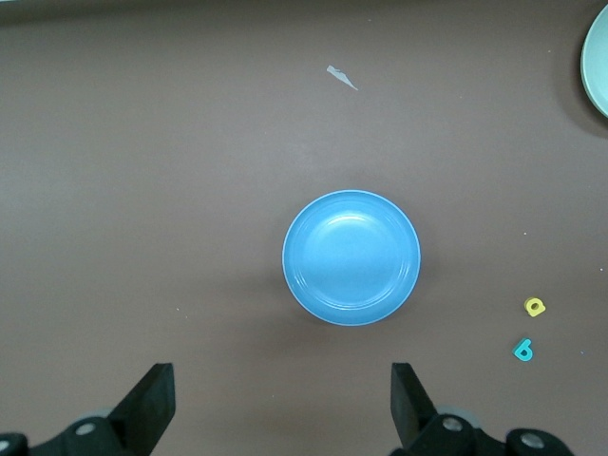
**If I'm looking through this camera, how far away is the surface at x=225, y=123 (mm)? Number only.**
548

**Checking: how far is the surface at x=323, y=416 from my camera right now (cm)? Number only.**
57.7

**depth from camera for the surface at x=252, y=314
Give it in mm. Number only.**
570

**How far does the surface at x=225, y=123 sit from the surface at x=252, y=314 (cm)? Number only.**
29.4

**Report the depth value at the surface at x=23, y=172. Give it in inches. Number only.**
22.4

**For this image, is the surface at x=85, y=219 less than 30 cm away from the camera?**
No

